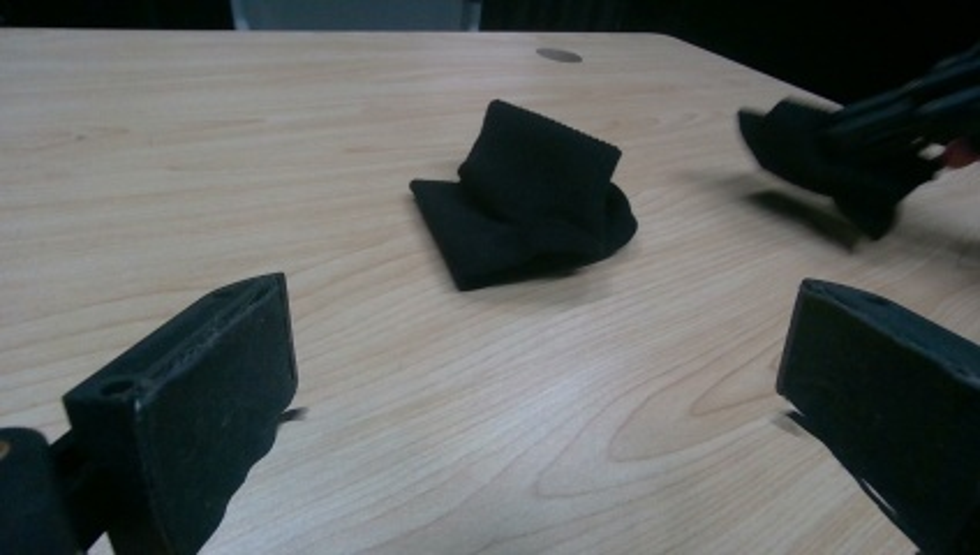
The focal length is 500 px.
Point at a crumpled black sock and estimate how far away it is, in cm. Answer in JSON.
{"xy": [525, 209], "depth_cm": 23.6}
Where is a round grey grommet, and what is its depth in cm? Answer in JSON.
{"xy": [560, 56], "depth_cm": 52.9}
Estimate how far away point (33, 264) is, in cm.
18.6
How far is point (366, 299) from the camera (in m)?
0.198
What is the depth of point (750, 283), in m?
0.245
